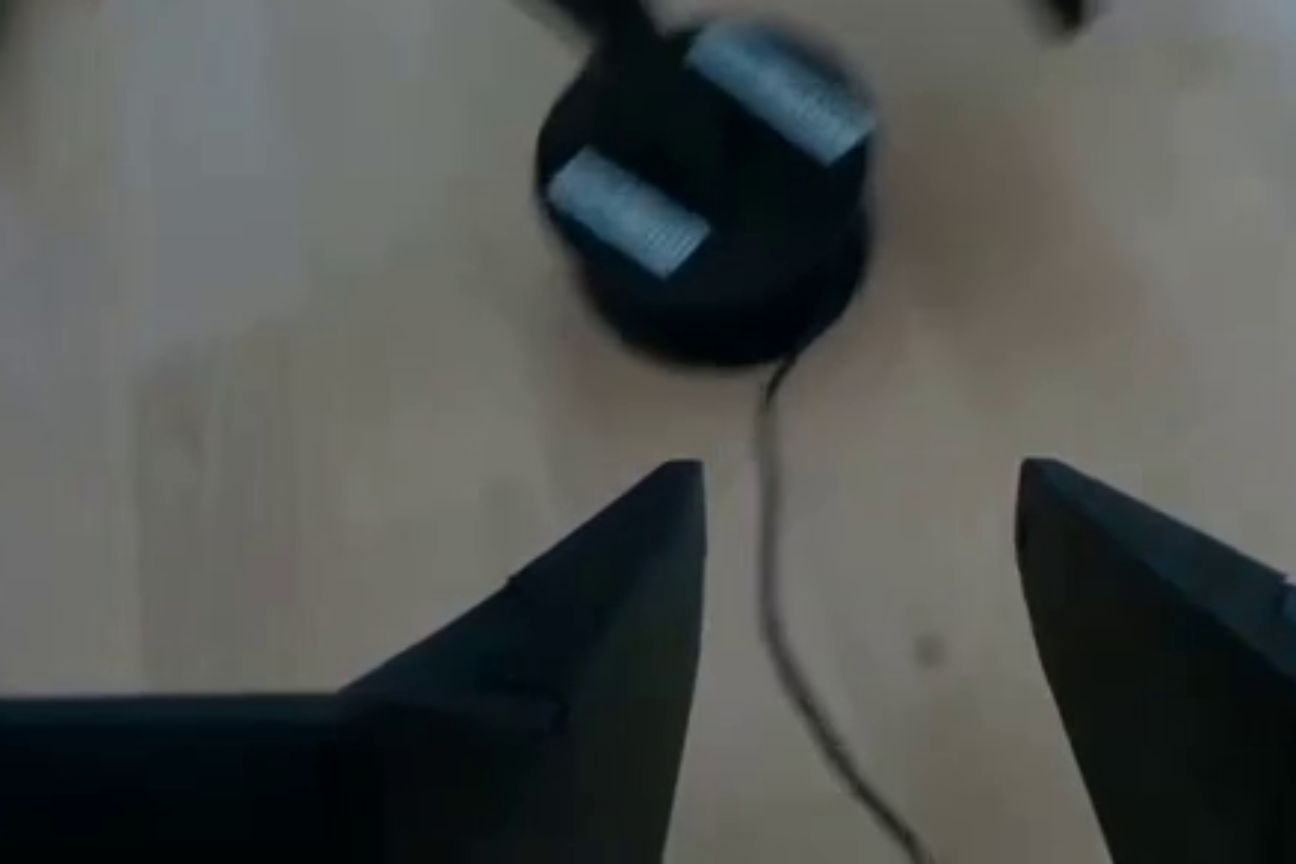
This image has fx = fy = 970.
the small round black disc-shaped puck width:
6.4cm.
